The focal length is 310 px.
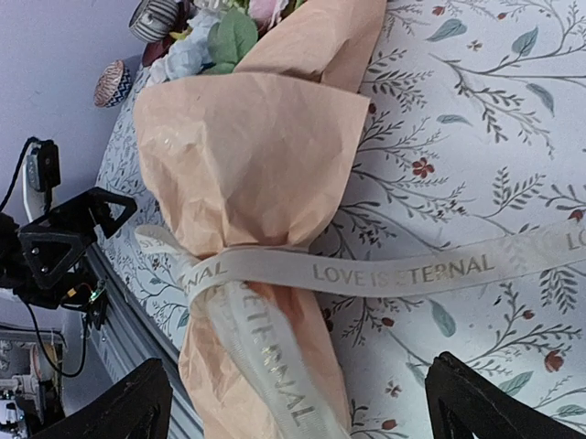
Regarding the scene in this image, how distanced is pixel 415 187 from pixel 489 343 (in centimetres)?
10.6

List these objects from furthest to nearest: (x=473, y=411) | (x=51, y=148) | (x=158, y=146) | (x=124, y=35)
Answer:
(x=124, y=35), (x=51, y=148), (x=158, y=146), (x=473, y=411)

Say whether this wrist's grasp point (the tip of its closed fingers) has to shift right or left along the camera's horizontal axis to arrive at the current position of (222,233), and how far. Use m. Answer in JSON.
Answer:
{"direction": "left", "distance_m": 0.041}

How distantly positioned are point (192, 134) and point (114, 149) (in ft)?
1.73

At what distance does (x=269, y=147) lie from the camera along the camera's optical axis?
0.505 feet

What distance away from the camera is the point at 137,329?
1.207 ft

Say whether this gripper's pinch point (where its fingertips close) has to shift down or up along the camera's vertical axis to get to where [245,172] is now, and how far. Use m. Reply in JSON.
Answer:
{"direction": "up", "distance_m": 0.075}

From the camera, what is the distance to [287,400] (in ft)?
0.37

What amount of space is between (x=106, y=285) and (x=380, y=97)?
503mm

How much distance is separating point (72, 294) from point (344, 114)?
540 millimetres

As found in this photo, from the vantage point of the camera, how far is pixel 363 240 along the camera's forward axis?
0.20 metres

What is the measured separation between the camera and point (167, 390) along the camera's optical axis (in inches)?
3.76

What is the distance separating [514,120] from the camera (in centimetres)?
15.3

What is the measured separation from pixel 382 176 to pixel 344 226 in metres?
0.04

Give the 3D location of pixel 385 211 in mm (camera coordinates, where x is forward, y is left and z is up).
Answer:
(197, -59, 4)

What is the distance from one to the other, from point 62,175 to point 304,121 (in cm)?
70.2

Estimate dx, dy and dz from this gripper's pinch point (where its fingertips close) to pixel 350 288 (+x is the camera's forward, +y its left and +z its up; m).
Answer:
(0.078, -0.030, 0.012)

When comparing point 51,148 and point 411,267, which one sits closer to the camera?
point 411,267

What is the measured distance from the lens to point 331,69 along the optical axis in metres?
0.17

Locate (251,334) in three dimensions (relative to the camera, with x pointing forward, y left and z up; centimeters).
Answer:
(12.6, 1.8, -5.0)

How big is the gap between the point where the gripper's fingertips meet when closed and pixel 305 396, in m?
0.03

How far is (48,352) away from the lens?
2.044ft

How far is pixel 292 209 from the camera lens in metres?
0.17

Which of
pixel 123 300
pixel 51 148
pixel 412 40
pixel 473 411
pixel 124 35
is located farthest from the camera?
pixel 124 35

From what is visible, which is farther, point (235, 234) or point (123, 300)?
point (123, 300)

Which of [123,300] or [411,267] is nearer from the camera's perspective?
[411,267]

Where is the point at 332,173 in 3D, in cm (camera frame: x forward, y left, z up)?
(17.4, -2.2, 2.5)
